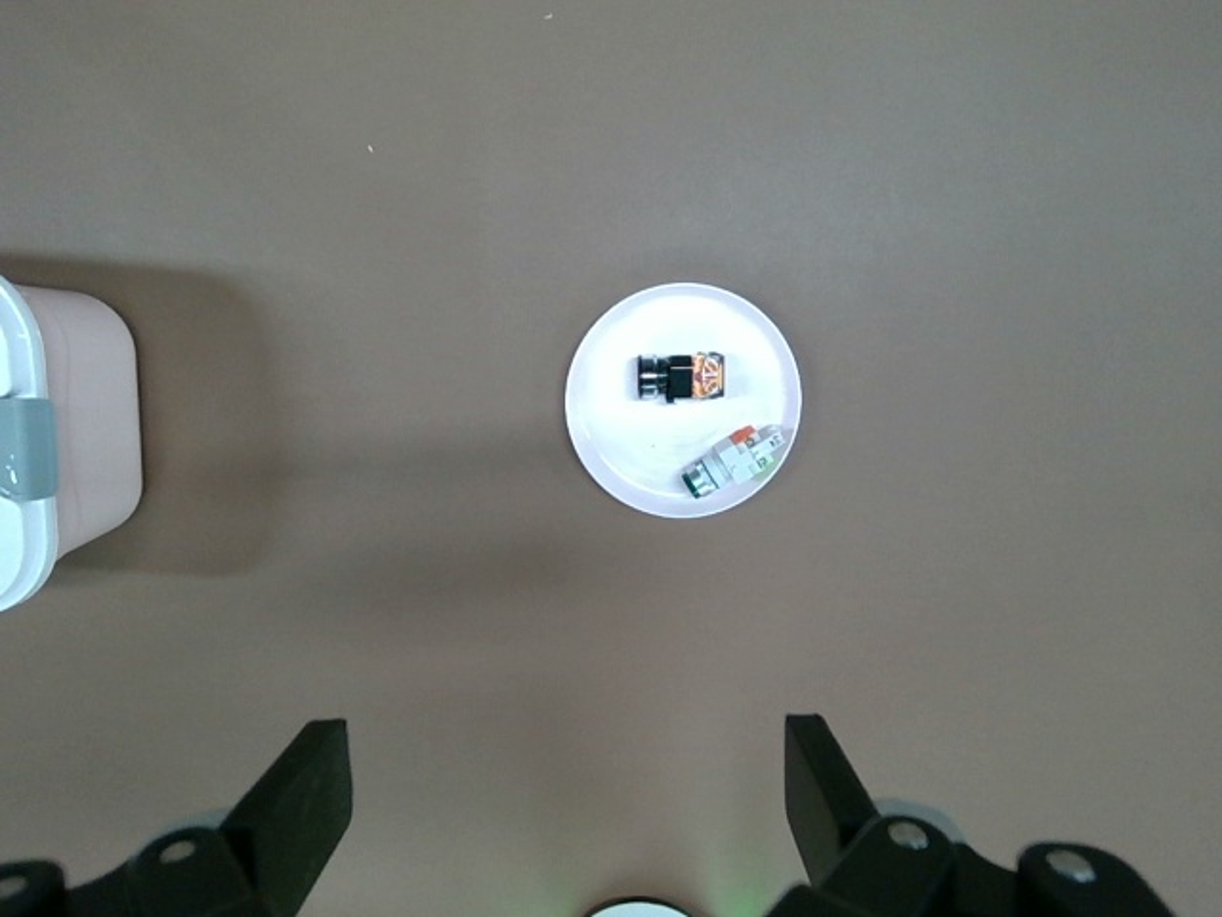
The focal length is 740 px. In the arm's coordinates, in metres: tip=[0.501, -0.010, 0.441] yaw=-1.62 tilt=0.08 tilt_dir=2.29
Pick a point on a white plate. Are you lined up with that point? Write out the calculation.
White plate: pixel (634, 444)
Where the gripper would land: (628, 440)
Gap right in the image ≈ 0.004 m
Gap up in the image ≈ -0.004 m
Image right, in the arm's axes = (cos(yaw), sin(yaw)) = (cos(-1.62), sin(-1.62)) = (-0.049, -0.999)
Image up, in the arm's axes = (-sin(yaw), cos(yaw)) = (0.999, -0.049)
Move = gap right · image right + gap up · image up = 0.004 · (-0.049, -0.999) + (-0.004) · (0.999, -0.049) = (-0.004, -0.004) m
Target = tip + move = (0.501, -0.010) + (-0.004, -0.004) = (0.497, -0.014) m
Length of the move = √((-0.004)² + (-0.004)²) = 0.006 m
Lined up (within 0.02 m)? 0.006 < 0.02, so yes
